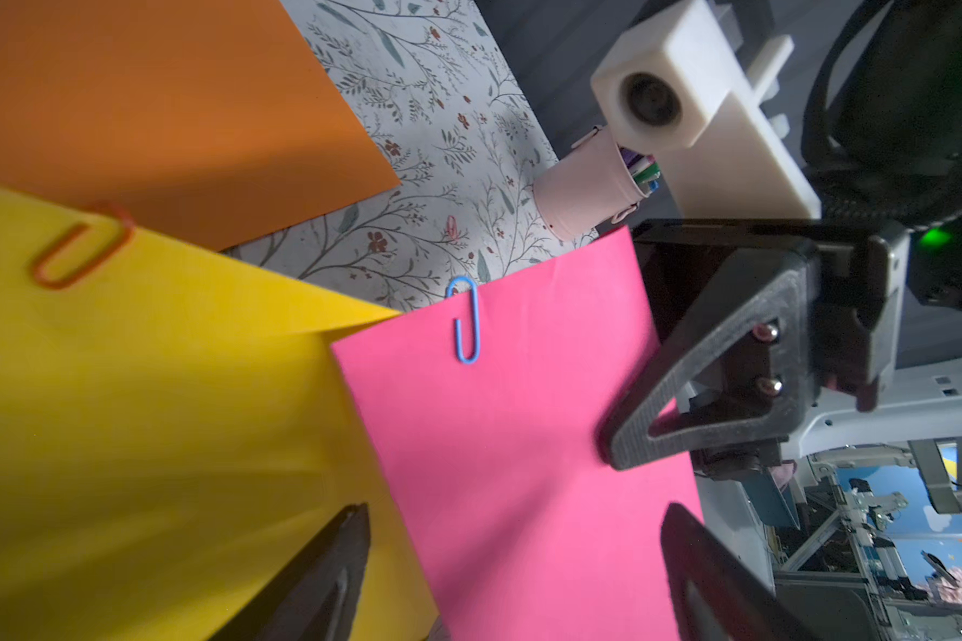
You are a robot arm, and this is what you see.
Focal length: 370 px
<question>you're the gripper. is the blue paperclip at (466, 319) less than 0.09 m from your fingertips? Yes or no?</question>
<answer>yes</answer>
